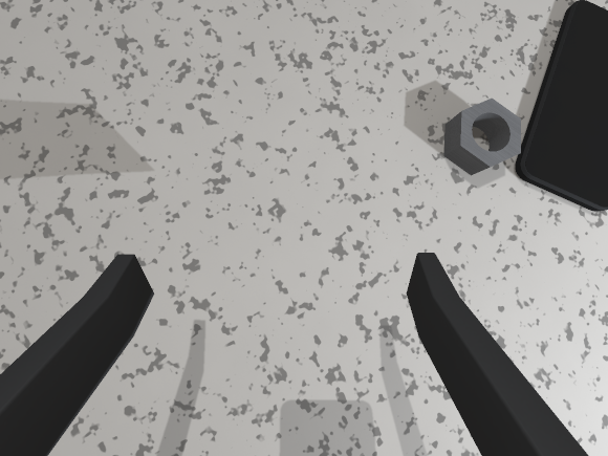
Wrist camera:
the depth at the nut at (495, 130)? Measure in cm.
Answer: 20.5 cm
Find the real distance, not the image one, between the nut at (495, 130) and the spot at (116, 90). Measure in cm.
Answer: 24.2 cm
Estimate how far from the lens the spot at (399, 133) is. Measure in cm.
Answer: 21.0 cm
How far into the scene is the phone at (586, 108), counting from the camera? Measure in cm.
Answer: 21.3 cm
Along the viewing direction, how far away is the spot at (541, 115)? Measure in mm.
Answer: 210 mm
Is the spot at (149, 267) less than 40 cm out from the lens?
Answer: yes
